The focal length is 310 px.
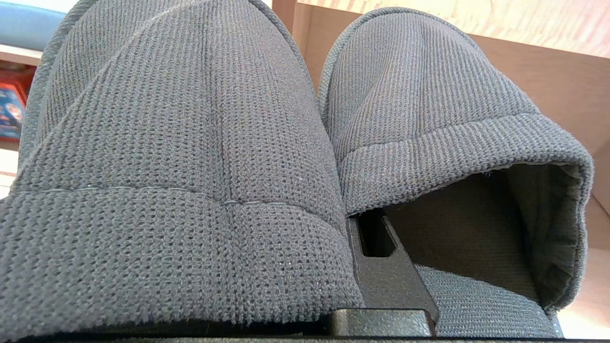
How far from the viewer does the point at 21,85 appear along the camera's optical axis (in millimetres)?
764

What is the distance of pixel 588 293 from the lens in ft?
2.710

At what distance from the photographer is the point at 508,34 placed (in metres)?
0.461

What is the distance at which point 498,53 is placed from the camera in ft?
3.184

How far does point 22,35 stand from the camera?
57.1cm

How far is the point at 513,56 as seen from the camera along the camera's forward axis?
0.969 meters

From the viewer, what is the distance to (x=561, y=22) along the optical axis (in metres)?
0.435

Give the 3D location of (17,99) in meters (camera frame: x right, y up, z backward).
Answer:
(-0.753, 0.188, -0.800)

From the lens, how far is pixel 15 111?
2.672ft

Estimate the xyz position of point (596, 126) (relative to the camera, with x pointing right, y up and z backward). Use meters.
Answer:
(1.055, 0.163, -1.101)

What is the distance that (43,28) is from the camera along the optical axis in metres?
0.561
